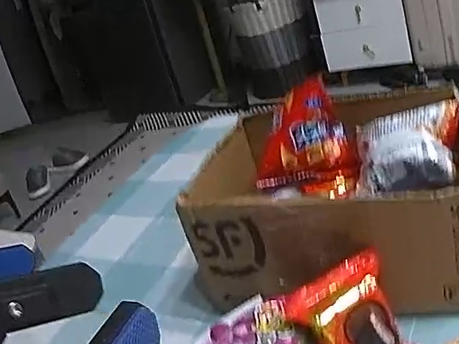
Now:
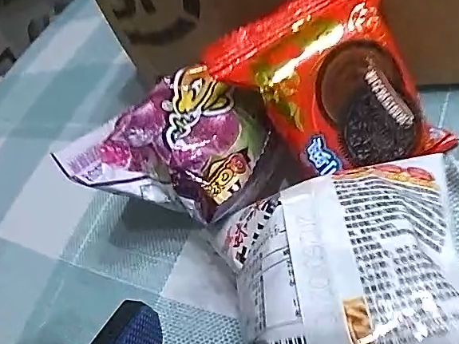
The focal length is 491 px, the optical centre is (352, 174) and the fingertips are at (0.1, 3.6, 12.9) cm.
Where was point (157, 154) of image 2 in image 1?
out of view
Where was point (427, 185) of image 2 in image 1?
out of view
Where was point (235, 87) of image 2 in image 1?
[297, 321]
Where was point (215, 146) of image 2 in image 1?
out of view
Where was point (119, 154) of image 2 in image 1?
out of view
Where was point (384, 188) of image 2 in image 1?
out of view
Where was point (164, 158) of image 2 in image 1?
out of view
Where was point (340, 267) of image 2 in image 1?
out of view
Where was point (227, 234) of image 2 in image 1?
out of view
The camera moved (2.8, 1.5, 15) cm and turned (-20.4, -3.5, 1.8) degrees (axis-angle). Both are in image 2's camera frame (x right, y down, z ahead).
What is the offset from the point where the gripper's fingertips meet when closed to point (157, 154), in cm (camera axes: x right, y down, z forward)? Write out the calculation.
Match in image 1: out of view, so can't triangulate
Depth by eye ≈ 17.1 cm
Right of the camera ≈ -7.2 cm
Down from the camera ≈ -0.7 cm
From the fingertips = (right, down, depth) - fingertips = (-7.2, -0.7, 17.1) - (0.1, 3.6, 12.9) = (-7.3, -4.3, 4.2) cm
Would closing now pinch that exact spot? no
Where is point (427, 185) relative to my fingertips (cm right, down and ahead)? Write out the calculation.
Match in image 1: out of view, so can't triangulate
Depth by eye ≈ 15.3 cm
Right of the camera = (x - centre x) * depth / focal length = (427 - 352) * 15.3 / 491 = 2.3 cm
Down from the camera = (y - centre y) * depth / focal length = (185 - 174) * 15.3 / 491 = 0.3 cm
From the fingertips = (right, down, depth) - fingertips = (2.3, 0.3, 15.3) - (0.1, 3.6, 12.9) = (2.2, -3.3, 2.4) cm
Would closing now pinch that exact spot? no
